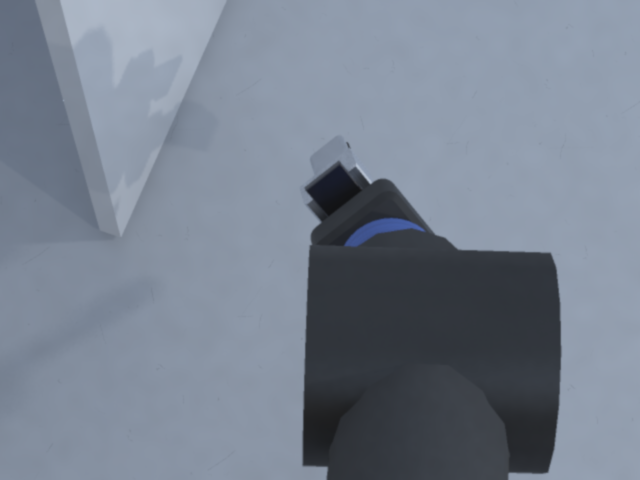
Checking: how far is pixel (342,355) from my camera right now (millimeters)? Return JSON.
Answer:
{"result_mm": 701}
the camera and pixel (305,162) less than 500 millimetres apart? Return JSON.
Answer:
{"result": false}
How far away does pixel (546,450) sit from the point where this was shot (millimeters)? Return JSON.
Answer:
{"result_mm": 713}
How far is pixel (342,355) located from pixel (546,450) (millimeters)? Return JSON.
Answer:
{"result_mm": 92}
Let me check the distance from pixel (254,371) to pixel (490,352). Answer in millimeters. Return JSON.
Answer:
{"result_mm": 374}
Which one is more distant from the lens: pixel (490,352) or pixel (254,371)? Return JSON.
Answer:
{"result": "pixel (254,371)"}
